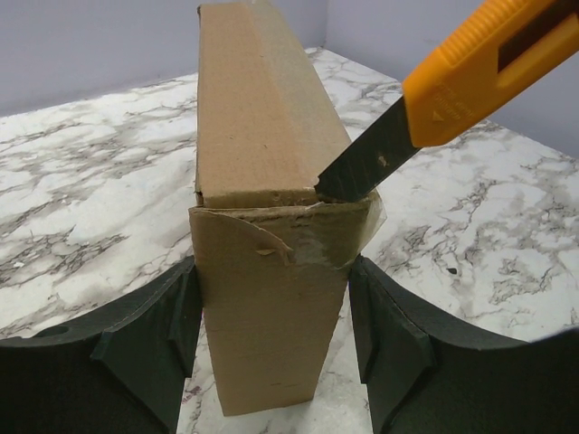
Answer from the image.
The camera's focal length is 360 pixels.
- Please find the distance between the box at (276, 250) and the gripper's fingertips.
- My estimate: 2.4 centimetres.
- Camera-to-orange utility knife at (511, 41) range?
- Roughly 7.8 centimetres from the viewpoint.
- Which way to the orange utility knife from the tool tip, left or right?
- From what I can see, right.
